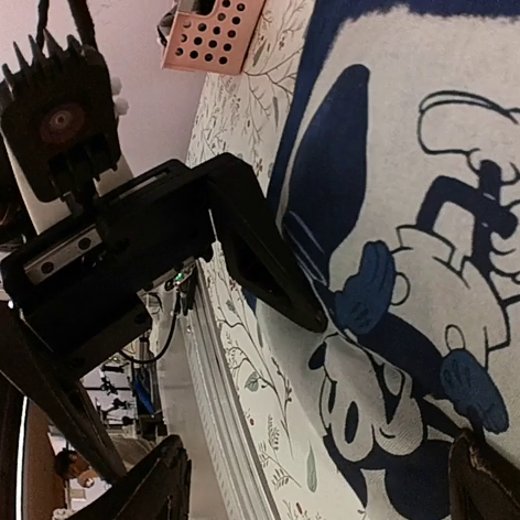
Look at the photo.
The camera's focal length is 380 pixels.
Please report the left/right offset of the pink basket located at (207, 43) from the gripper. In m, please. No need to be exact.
0.11 m to the left
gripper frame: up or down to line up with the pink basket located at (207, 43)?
up
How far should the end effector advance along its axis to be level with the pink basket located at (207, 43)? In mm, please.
about 320 mm
